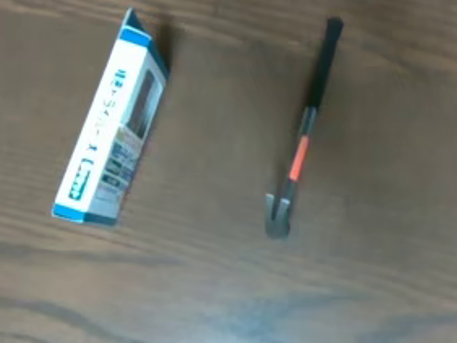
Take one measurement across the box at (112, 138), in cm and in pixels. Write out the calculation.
True size ≈ 13.1 cm
Opposite edges: (81, 222), (151, 38)
Apparent size = √((151 - 81)² + (222 - 38)²) = 197 px
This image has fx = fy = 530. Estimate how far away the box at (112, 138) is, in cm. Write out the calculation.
Distance from the camera = focal length · true size / apparent size = 530 · 13.1 / 197 = 35.2 cm
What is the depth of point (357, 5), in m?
0.440
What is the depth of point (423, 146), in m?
0.419
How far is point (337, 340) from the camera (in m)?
0.394
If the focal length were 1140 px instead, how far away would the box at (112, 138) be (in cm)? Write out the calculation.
Distance from the camera = focal length · true size / apparent size = 1140 · 13.1 / 197 = 75.8 cm
